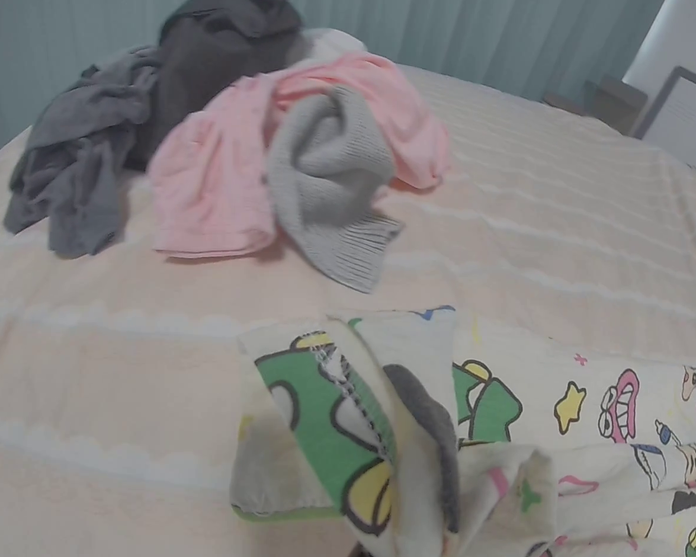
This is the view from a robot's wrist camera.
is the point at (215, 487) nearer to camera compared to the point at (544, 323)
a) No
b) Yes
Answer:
b
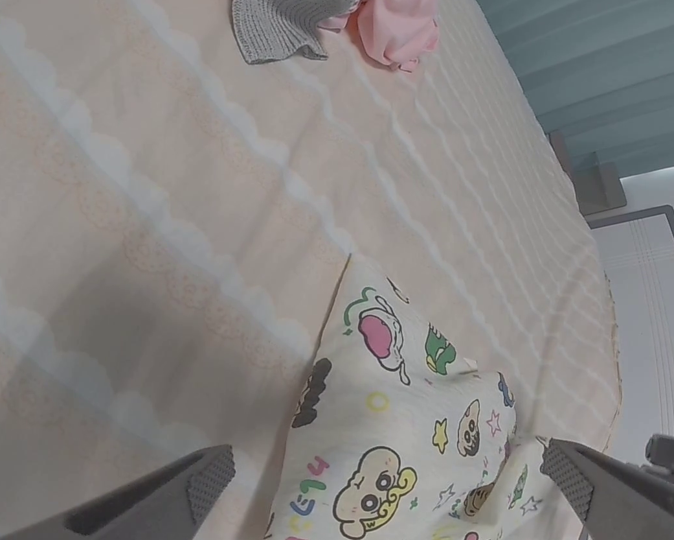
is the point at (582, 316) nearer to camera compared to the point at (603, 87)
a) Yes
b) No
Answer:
a
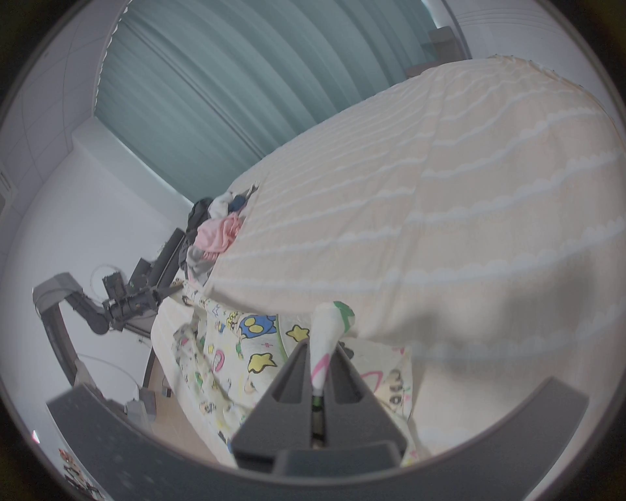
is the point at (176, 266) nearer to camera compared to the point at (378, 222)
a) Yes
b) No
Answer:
b
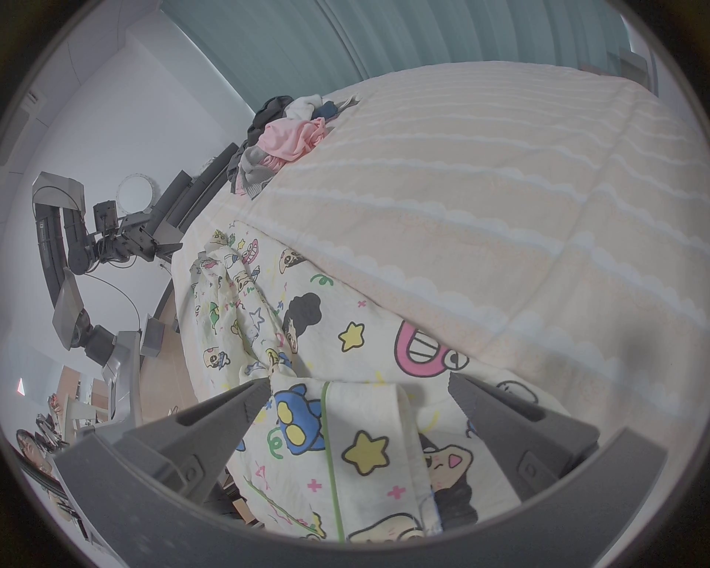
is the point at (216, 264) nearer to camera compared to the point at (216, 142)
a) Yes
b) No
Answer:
a
